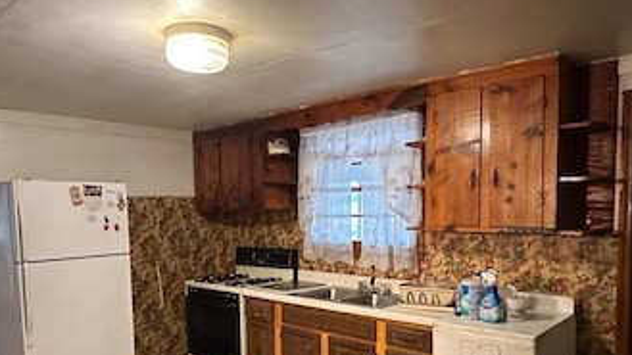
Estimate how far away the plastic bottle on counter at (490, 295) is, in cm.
268.6
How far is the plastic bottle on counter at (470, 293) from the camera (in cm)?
279.7
